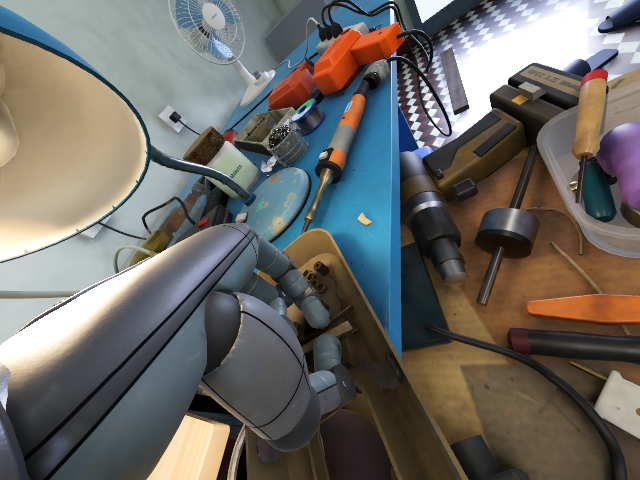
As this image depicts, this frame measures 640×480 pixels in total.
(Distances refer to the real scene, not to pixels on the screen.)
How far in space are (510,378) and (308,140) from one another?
40.5 cm

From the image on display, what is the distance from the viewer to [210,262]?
0.304 feet

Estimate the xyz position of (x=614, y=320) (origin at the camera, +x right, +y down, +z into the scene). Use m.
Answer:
(0.193, 0.053, 0.163)

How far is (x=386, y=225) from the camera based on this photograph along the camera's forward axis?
8.54 inches

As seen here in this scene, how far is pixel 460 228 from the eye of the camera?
27.7 cm

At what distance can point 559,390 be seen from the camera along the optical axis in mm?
165

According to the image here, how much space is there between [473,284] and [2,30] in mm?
309

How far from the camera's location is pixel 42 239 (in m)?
0.151

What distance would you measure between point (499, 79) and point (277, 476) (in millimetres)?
1785

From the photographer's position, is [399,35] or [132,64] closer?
[399,35]

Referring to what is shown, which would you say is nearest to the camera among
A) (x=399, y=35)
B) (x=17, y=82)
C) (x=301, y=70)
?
(x=17, y=82)

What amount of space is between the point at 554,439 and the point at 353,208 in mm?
221

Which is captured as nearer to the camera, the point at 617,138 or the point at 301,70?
the point at 617,138

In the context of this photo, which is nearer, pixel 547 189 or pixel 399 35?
pixel 547 189

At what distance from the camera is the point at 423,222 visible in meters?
0.255

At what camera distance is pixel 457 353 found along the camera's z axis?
0.216m

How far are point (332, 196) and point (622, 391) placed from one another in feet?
0.854

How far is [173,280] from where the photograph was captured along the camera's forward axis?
0.249 ft

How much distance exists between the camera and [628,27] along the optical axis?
1006 millimetres

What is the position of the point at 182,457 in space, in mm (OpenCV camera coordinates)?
(-139, 219, 251)

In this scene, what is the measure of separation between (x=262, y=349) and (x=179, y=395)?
2.8cm

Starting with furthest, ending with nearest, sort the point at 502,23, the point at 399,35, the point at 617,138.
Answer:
the point at 502,23, the point at 399,35, the point at 617,138

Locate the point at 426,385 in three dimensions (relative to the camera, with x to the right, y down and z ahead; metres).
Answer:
(0.093, 0.127, 0.218)
